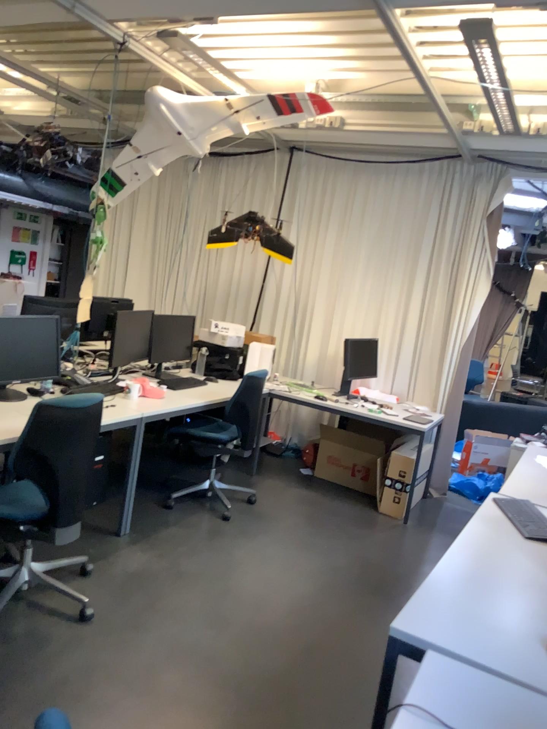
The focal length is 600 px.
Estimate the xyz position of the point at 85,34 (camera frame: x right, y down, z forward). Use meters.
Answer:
(-1.10, -1.91, 3.52)

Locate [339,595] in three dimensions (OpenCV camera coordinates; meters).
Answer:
(0.34, 1.22, 3.16)

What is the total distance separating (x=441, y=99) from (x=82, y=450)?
3.43 meters

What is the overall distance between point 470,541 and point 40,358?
2394 mm

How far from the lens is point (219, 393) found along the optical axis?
4.25 metres

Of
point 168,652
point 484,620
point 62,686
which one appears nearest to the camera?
point 484,620

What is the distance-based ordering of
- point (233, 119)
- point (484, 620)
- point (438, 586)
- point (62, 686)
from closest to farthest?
point (484, 620) < point (438, 586) < point (62, 686) < point (233, 119)

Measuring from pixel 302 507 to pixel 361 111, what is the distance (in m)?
3.06

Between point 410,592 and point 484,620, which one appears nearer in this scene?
point 484,620

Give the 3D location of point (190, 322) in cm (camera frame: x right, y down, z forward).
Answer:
(-64, -31, 458)

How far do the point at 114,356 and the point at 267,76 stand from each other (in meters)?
2.42

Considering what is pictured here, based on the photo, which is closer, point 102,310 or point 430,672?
point 430,672

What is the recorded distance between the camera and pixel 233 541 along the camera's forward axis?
3.63 meters

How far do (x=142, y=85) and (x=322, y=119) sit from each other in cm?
129

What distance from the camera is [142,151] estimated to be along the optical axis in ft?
13.8

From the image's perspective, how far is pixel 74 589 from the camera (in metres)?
2.80

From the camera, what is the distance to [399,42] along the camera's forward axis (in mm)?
3676

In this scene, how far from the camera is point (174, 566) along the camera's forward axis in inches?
126

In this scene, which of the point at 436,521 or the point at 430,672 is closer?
the point at 430,672

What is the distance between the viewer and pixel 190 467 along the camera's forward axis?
483cm

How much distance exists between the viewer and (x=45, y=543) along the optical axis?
313cm

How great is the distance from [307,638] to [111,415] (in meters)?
1.55

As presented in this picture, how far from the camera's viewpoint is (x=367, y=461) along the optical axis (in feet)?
16.1
